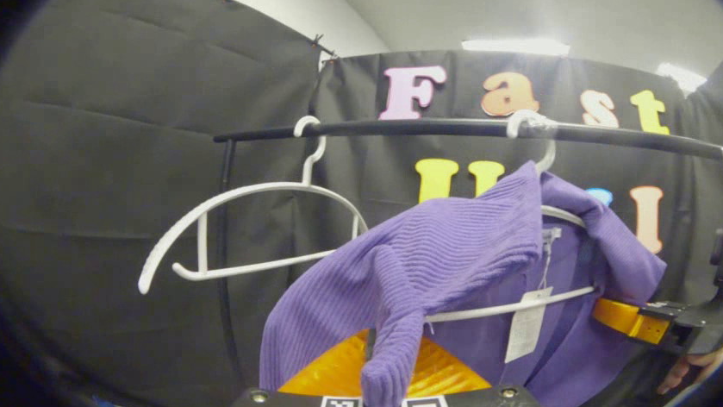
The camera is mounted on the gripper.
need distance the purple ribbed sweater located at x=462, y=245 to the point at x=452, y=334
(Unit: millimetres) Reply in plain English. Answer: They're about 129mm apart.
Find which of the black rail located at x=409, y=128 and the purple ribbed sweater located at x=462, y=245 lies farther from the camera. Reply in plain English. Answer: The black rail sits farther back.
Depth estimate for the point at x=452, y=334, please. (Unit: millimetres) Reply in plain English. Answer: The point at x=452, y=334 sits about 210mm away.
